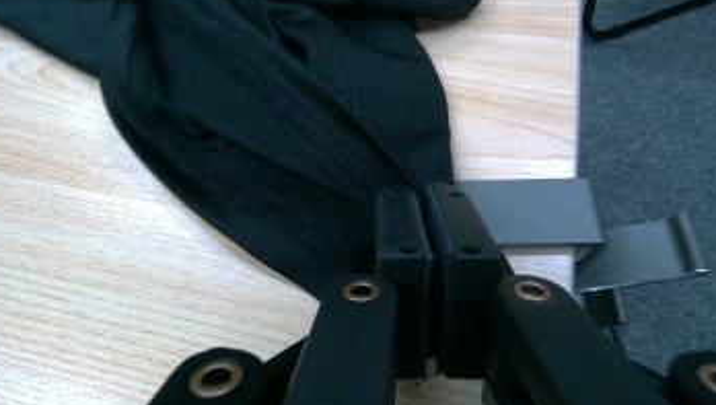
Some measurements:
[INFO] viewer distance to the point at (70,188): 15.1 centimetres
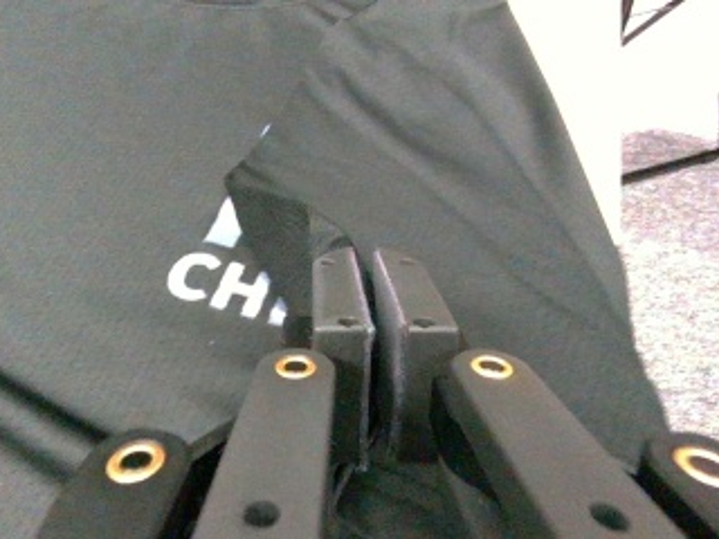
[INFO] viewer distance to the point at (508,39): 21.4 centimetres
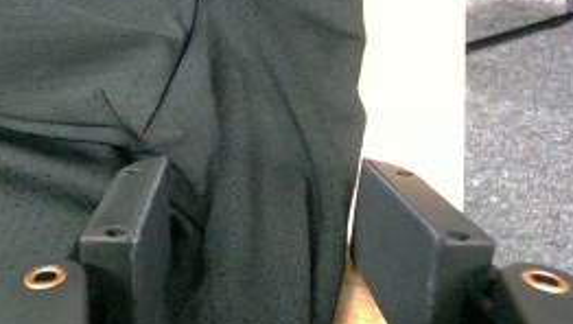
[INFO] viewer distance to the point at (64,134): 12.6 centimetres
